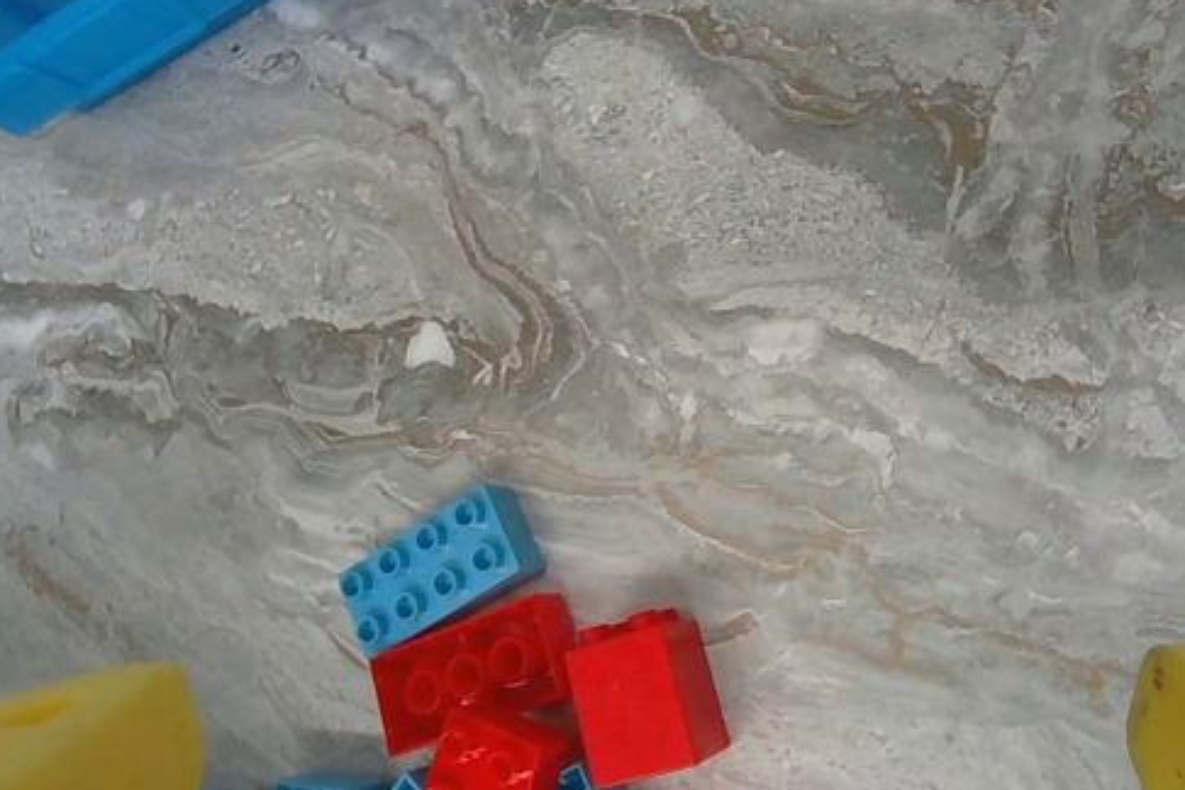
1. Tell me how wide the small red lego seen at (647,705) is.
Approx. 0.039 m.
2. What's the distance from my viewpoint to the blue rectangular plastic bin seen at (13,40)?
Approx. 0.433 m.
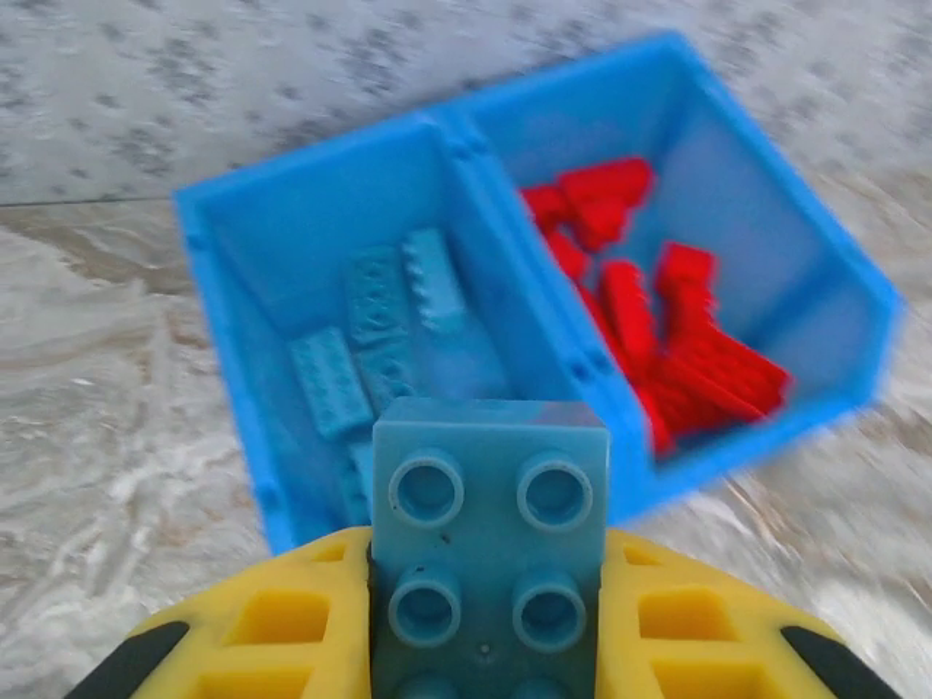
3. Tell me how wide the light blue lego seen at (434,284) is.
Approx. 0.029 m.
4. What's the distance from my viewpoint to the light blue lego seen at (434,284)?
Approx. 0.358 m.
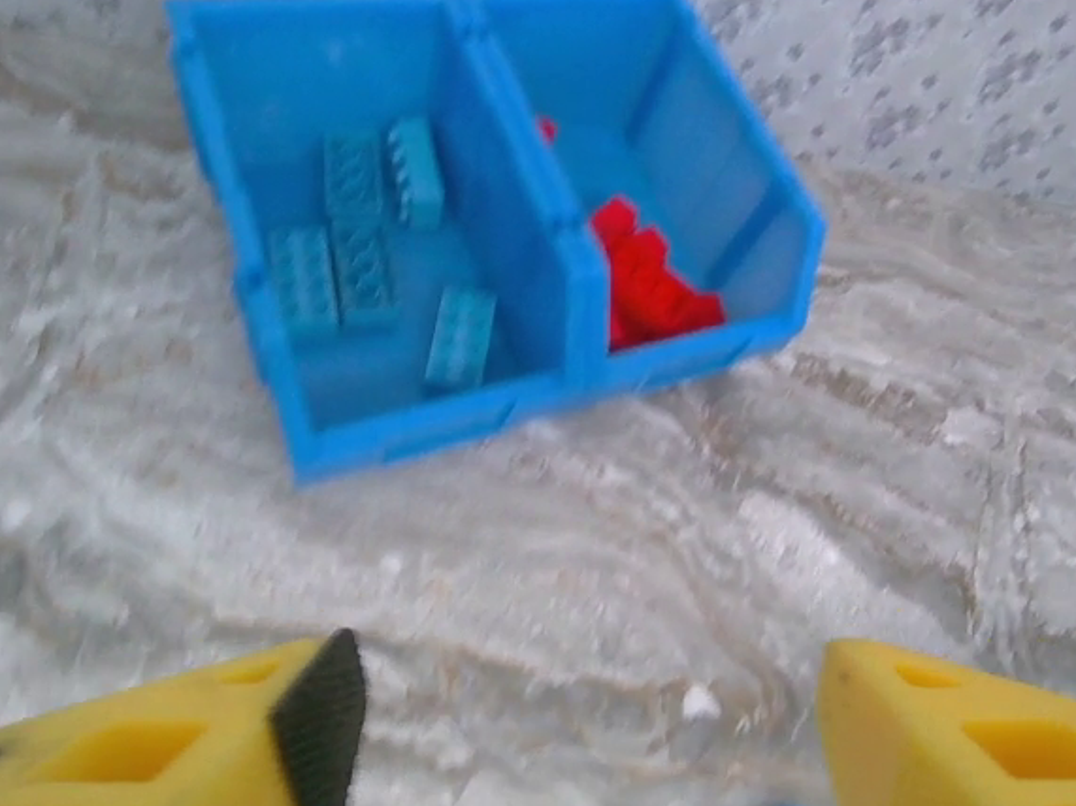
5. Tell me how wide the blue lego seen at (407,142) is.
Approx. 0.029 m.
6. What's the distance from my viewpoint to the blue bin seen at (277,72)?
Approx. 0.410 m.
